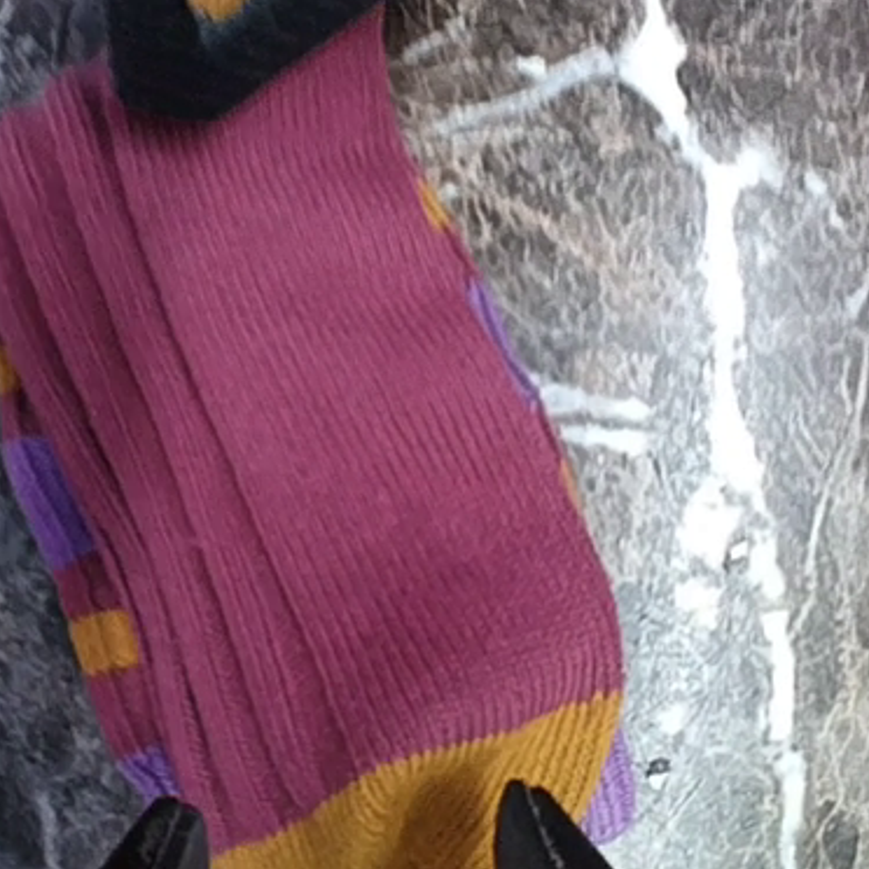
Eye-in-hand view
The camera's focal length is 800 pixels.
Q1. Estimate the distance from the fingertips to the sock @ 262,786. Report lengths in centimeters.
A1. Distance is 2 centimeters.

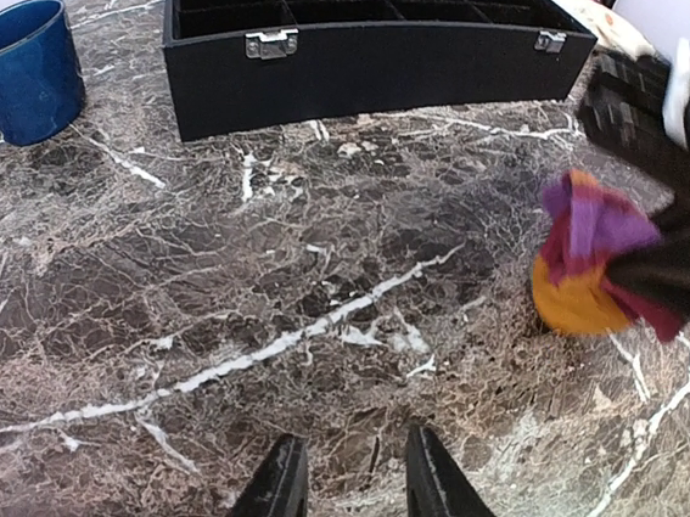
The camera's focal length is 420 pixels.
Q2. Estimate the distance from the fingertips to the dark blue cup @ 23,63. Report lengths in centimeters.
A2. Distance is 28 centimeters.

